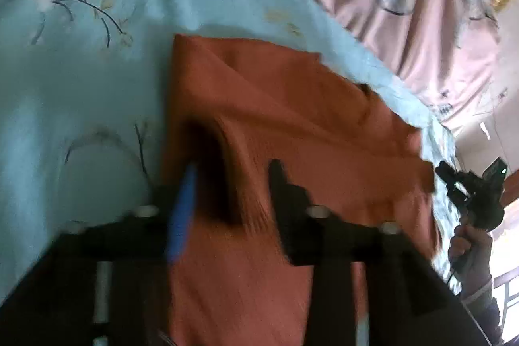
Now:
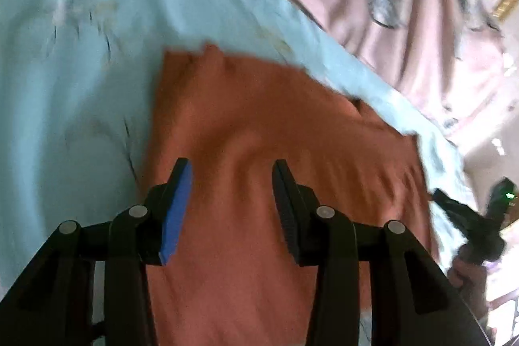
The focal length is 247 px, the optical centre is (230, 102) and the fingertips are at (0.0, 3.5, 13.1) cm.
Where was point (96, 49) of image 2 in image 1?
[93, 34]
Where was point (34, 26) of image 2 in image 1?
[18, 11]
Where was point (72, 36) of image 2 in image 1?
[64, 21]
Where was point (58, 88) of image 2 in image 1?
[49, 80]
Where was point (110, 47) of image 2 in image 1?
[109, 30]
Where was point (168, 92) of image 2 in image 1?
[180, 80]
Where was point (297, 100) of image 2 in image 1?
[309, 88]
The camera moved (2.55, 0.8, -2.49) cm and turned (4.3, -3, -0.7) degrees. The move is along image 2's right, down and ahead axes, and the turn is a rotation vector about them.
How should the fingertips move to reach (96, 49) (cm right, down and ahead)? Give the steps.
Same point in image 1: (93, 34)
Lens distortion: too large to triangulate
Depth by eye ≈ 19.2 cm
Right of the camera ≈ -11.9 cm
Down from the camera ≈ -4.7 cm
From the fingertips = (right, down, depth) − fingertips = (-11.9, -4.7, 19.2) − (0.0, 3.5, 13.1) = (-11.9, -8.2, 6.1) cm
Between the fingers? no
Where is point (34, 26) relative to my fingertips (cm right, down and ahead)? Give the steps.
Same point in image 1: (18, 11)
Lens distortion: significant, but it mostly cancels in the depth
Corrected for the turn = (18, 11) rotated by (-4.3, 3, 0.7) degrees = (45, 32)
Shift in x = 45 − 34 = 11 px
Pixels from centre = 45 − 230 = -185 px
Depth = (focal length × move right − pixels from centre × move ahead) ÷ shift = (247 × 2.55 − (-185) × (-2.49)) ÷ 11 = (629.85 − 460.65) ÷ 11 = 169.2 ÷ 11 = 15.4 cm
Right of the camera ≈ -16.9 cm
Down from the camera ≈ -6.5 cm
From the fingertips = (right, down, depth) − fingertips = (-16.9, -6.5, 15.4) − (0.0, 3.5, 13.1) = (-16.9, -10.0, 2.3) cm
Between the fingers? no
